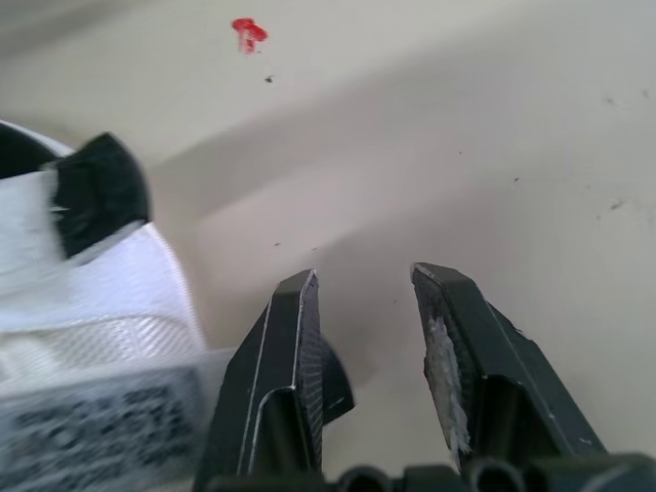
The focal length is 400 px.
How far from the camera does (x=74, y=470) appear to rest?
64 mm

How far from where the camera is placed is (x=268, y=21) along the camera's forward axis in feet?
0.471

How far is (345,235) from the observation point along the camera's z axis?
0.418 feet

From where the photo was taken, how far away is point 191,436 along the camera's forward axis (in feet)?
0.247

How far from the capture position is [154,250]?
0.111 metres

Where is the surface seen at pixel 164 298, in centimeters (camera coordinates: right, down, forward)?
(-4.5, 1.4, 10.8)

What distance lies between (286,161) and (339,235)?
3.1 cm

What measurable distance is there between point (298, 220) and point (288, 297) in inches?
2.04

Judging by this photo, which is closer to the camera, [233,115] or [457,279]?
[457,279]

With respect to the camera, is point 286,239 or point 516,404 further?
point 286,239

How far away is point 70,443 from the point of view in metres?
0.066

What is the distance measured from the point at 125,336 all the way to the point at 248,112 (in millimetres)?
84

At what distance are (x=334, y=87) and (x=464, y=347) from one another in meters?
0.103

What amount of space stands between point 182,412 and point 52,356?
0.100ft

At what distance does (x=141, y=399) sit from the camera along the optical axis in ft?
0.250

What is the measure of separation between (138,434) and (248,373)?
0.025 metres

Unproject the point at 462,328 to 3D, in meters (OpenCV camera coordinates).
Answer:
(0.023, 0.014, 0.070)

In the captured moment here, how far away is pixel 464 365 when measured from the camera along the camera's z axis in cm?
6.8

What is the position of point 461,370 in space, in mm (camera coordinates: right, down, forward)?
(23, 21, 69)

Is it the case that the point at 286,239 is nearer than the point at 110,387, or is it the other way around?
the point at 110,387

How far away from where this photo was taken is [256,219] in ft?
0.427
